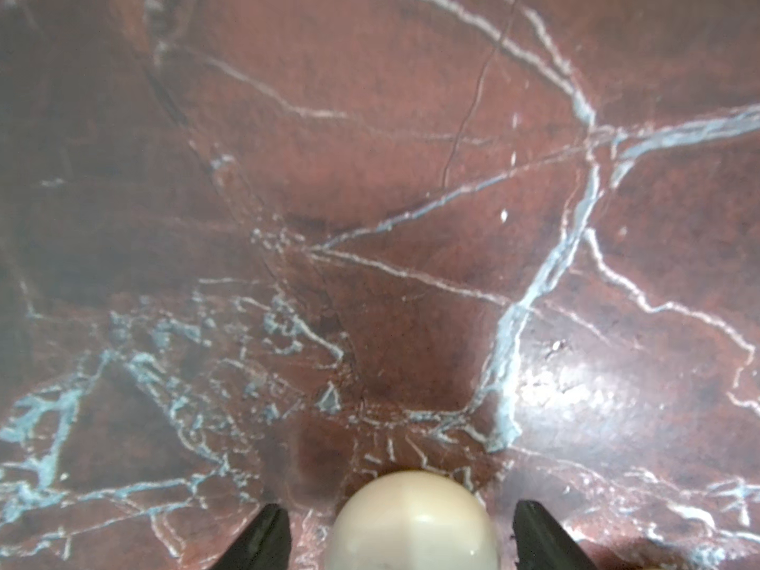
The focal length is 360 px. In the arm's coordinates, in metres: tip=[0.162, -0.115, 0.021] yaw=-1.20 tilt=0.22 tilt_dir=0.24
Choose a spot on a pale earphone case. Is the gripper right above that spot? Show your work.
Pale earphone case: at (414, 554)
Going straight down, the gripper lands at: (401, 515)
Error right in the picture ≈ 0.003 m
Error up in the picture ≈ -0.006 m
Picture right, in the arm's axes = (cos(yaw), sin(yaw)) = (cos(-1.20), sin(-1.20)) = (0.362, -0.932)
Picture up, in the arm's axes = (-sin(yaw), cos(yaw)) = (0.932, 0.362)
Move = error right × picture right + error up × picture up = 0.003 × (0.362, -0.932) + (-0.006) × (0.932, 0.362) = (-0.005, -0.005) m
Target = tip + move = (0.162, -0.115) + (-0.005, -0.005) = (0.157, -0.120) m
Distance to move = √((-0.005)² + (-0.005)²) = 0.007 m
Lined up (within 0.02 m)? 0.007 < 0.02, so yes
